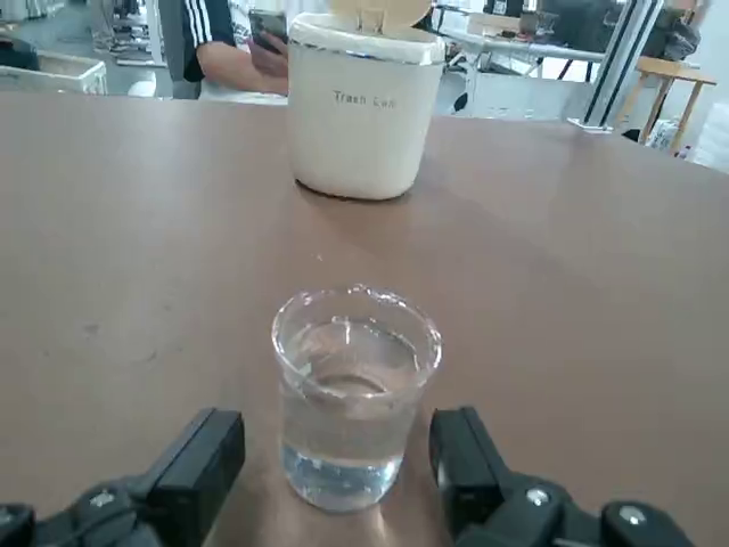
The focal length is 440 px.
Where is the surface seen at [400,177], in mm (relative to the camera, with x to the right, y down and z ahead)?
(29, -92, 401)

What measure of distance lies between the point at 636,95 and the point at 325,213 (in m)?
3.022

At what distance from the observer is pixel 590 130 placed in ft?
2.506

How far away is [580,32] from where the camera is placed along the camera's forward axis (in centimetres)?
232.7

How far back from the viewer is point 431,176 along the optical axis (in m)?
0.488

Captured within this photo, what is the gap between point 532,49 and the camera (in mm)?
2170

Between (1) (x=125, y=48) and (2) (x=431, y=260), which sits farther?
(1) (x=125, y=48)

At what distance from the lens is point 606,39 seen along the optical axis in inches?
90.13

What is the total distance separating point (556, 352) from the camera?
267 mm

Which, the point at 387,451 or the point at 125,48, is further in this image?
the point at 125,48

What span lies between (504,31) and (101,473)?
102.43 inches

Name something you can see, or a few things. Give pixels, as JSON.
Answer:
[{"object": "measuring cup", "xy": [355, 392]}]

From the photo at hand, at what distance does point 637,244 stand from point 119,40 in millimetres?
5623

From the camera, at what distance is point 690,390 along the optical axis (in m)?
0.254

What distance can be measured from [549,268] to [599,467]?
0.180m

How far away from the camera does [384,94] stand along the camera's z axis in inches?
13.57

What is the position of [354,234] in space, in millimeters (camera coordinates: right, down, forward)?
(-11, -36, 357)

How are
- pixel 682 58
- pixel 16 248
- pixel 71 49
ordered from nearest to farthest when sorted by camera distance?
pixel 16 248 < pixel 682 58 < pixel 71 49
